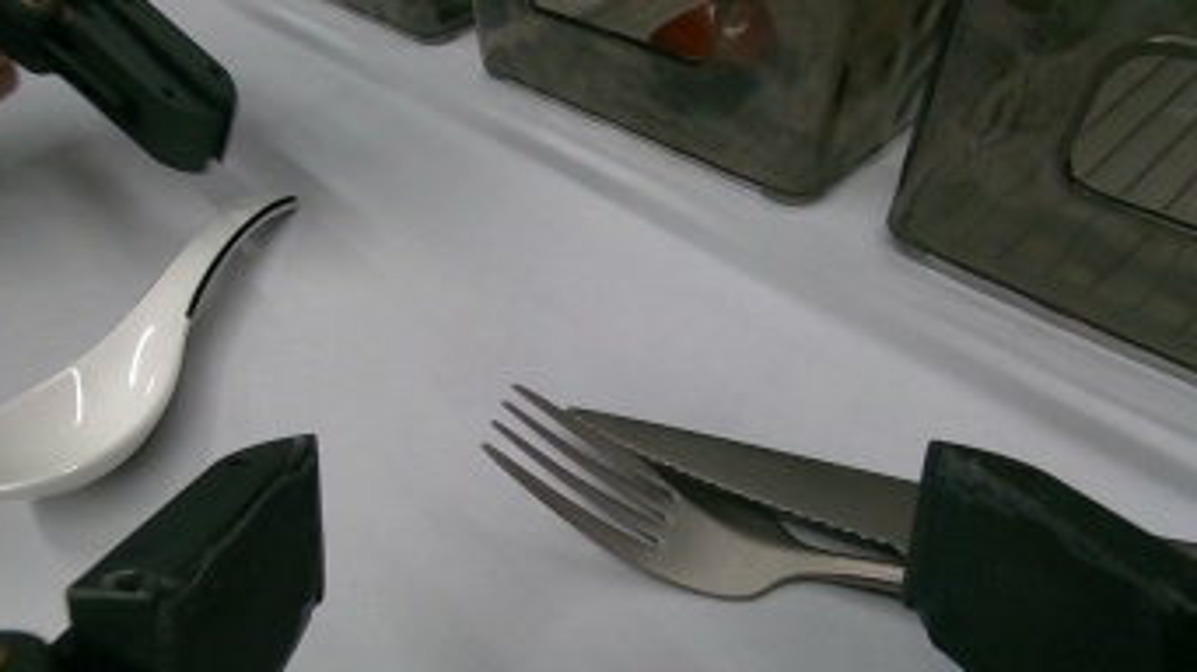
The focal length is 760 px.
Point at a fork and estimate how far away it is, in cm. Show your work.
Pixel: (691, 533)
Endpoints: (662, 580), (705, 488)
Size in pixels = sqrt((705 - 662)**2 + (580 - 488)**2) = 102 px
True size ~ 2.1 cm
Distance from the camera = focal length * true size / size in pixels = 760 * 2.1 / 102 = 15.6 cm
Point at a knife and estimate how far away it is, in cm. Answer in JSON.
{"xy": [855, 502], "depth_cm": 14.7}
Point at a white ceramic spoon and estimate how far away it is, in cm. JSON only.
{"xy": [61, 435], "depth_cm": 18.0}
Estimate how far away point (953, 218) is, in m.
0.182
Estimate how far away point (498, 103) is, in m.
0.277
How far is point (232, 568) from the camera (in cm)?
7.0
